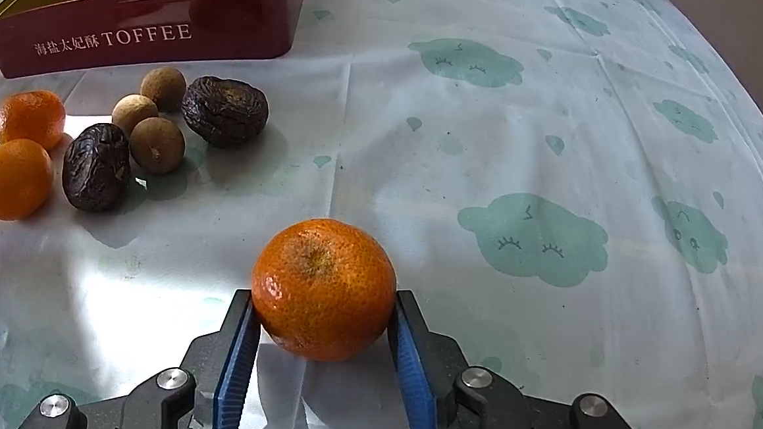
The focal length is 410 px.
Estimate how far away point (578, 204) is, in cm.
16.3
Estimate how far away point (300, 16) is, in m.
0.256
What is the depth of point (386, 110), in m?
0.197
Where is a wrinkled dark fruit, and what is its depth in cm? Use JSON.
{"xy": [228, 112], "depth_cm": 16.1}
